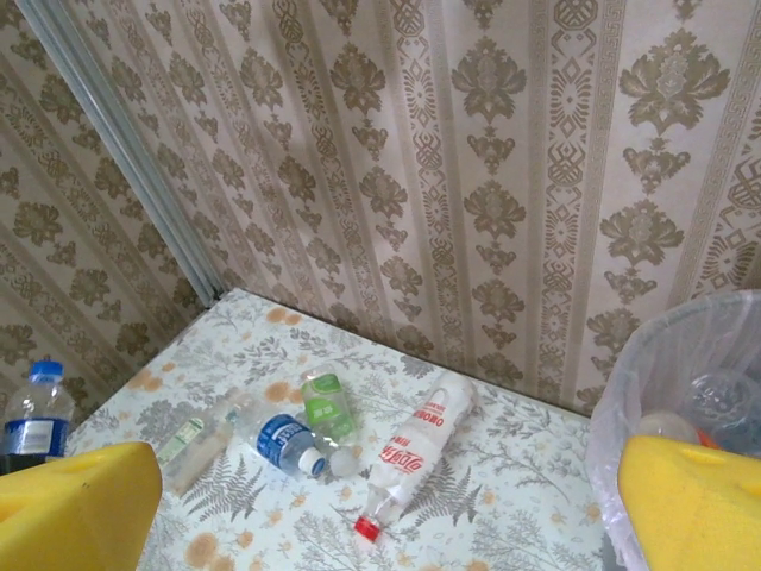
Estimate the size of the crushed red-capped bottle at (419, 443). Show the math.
Actual span ≈ 23.5 cm
Edges: (356, 531), (467, 377)
Span in pixels = √((467 − 356)² + (531 − 377)²) = 190 px
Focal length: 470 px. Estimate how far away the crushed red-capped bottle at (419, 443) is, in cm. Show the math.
Distance = focal length × actual span ÷ span in pixels = 470 × 23.5 ÷ 190 = 58.1 cm
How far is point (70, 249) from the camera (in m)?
0.760
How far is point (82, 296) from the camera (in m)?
0.794
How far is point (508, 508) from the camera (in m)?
0.548
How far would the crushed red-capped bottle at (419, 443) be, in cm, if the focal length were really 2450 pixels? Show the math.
Distance = focal length × actual span ÷ span in pixels = 2450 × 23.5 ÷ 190 = 303.0 cm
